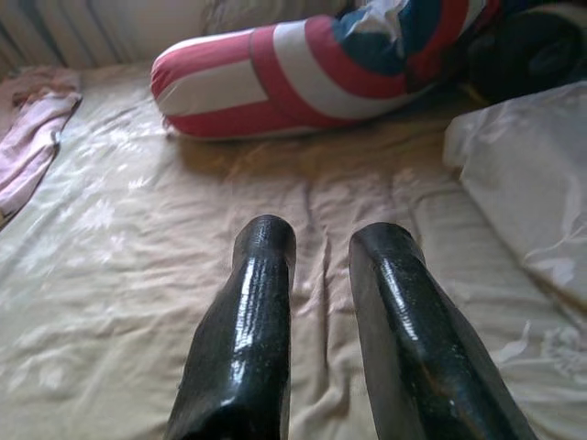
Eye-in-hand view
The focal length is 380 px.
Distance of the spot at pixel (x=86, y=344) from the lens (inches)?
~17.8 inches
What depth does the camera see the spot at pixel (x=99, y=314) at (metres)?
~0.484 metres
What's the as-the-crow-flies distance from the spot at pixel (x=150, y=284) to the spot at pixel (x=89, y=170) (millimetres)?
~417 millimetres
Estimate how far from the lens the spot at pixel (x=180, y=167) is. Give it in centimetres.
~75.2 centimetres
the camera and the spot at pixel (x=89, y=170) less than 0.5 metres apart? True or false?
False
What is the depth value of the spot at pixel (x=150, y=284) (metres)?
~0.514 metres
